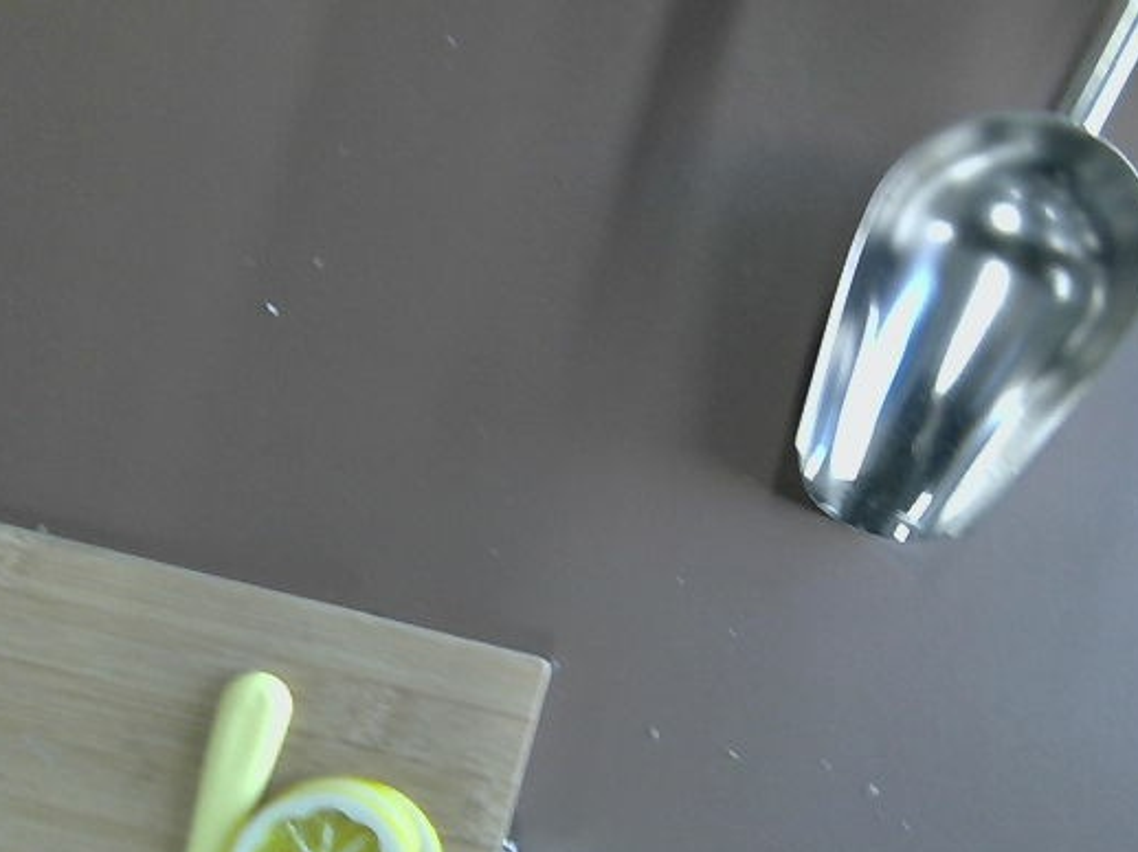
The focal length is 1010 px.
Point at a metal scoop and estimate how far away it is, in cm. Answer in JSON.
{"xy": [998, 273], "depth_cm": 34.8}
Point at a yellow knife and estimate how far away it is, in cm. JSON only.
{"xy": [251, 712], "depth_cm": 32.9}
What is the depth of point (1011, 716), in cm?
36.6
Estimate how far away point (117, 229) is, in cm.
36.2
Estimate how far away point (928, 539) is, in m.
0.368
